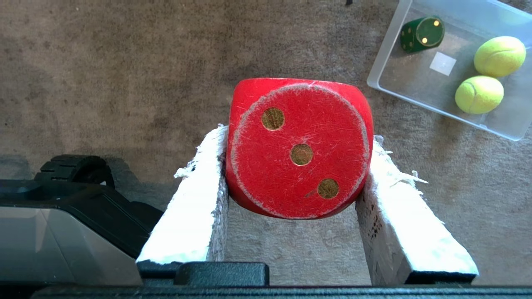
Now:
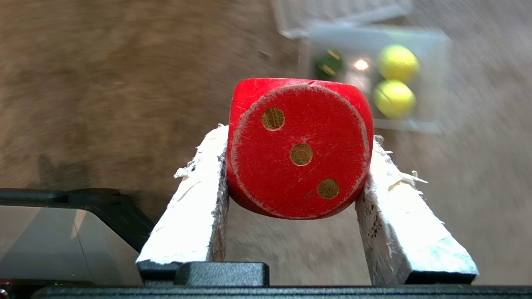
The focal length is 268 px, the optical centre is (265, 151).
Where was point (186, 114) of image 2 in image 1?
[244, 46]
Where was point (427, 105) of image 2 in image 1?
[515, 116]
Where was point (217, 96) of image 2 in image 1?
[284, 35]
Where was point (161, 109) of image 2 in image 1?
[217, 31]
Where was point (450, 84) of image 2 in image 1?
out of view
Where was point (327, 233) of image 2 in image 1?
[353, 215]
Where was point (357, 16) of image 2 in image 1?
out of view
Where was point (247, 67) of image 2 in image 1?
[330, 10]
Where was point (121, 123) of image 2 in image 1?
[166, 34]
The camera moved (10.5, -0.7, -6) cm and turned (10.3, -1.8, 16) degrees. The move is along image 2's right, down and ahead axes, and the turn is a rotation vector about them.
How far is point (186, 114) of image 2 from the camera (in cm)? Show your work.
Same point in image 1: (244, 46)
Lens distortion: small
Without the rotation = (244, 46) rotated by (-10.3, 1.8, -16) degrees = (233, 106)
Parallax in x = 233 - 186 = 47 px
Pixels from centre = 233 - 265 = -32 px
Depth = (focal length × move right - pixels from centre × move ahead) / parallax = (268 × 10.5 - (-32) × (-6)) / 47 = (2814 - 192) / 47 = 2622 / 47 = 55.8 cm
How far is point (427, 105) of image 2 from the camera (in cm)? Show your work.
Same point in image 1: (515, 116)
Lens distortion: small
Without the rotation = (515, 116) rotated by (-10.3, 1.8, -16) degrees = (510, 95)
Parallax in x = 510 - 427 = 83 px
Pixels from centre = 510 - 265 = 245 px
Depth = (focal length × move right - pixels from centre × move ahead) / parallax = (268 × 10.5 - 245 × (-6)) / 83 = (2814 - (-1470)) / 83 = 4284 / 83 = 51.6 cm
